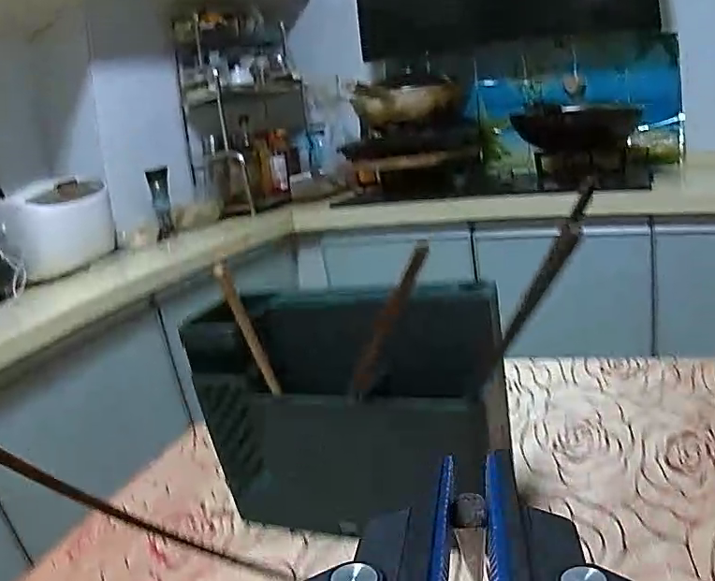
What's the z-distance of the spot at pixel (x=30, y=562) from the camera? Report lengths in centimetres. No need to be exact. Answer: 71 centimetres
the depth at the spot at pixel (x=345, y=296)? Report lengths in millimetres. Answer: 379 millimetres
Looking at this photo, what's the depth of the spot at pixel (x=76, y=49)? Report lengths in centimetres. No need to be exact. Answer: 126 centimetres
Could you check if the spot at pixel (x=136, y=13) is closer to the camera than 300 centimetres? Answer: Yes
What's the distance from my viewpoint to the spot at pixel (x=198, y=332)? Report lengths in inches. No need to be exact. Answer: 15 inches
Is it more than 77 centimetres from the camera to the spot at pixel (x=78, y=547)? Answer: No
